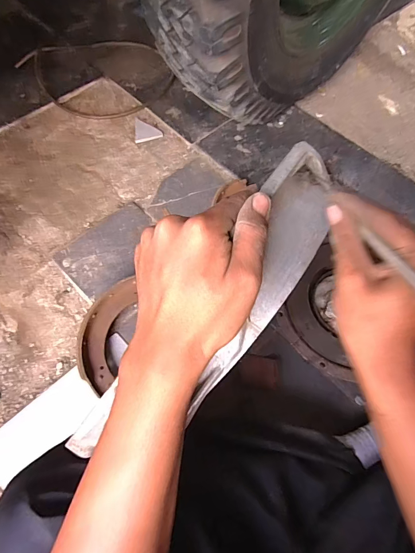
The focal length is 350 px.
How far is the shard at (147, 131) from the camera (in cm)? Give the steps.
Edges: (134, 133), (163, 133)
Real size ≈ 6.8 cm
Size in the image = 163 - 134 = 29 px
Distance = focal length × real size / size in the image = 350 × 6.8 / 29 = 82.1 cm
